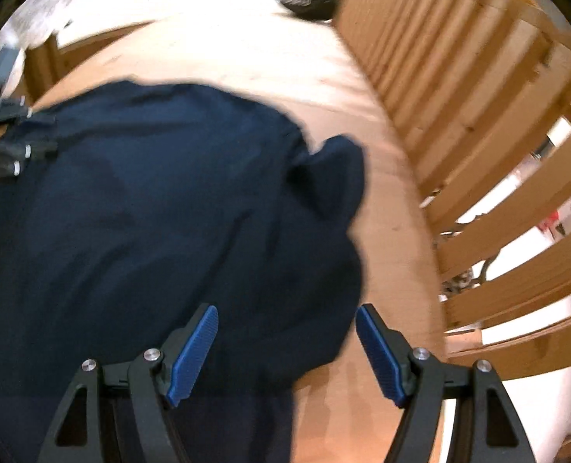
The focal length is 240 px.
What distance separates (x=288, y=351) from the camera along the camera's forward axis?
0.151 meters

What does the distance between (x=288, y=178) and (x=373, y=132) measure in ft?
0.642

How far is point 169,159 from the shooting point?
205 mm

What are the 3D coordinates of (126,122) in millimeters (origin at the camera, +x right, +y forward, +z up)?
(-187, 217, 132)

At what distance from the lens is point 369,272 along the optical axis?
205 millimetres

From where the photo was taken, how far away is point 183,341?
7.8 cm

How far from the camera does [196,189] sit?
0.195 metres

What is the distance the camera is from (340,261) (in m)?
0.194

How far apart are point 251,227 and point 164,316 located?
96mm

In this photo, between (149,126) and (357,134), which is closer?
(149,126)

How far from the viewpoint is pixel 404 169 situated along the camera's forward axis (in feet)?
0.981

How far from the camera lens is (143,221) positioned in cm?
17.3

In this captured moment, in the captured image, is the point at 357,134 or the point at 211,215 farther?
the point at 357,134

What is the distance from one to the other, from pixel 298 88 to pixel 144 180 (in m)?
0.289

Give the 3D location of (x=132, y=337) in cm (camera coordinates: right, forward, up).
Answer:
(-10.7, 12.9, -7.2)

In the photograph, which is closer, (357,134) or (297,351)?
(297,351)

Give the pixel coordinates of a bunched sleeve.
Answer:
(336, 178)

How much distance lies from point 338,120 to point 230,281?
0.275 m

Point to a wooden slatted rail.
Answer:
(480, 139)
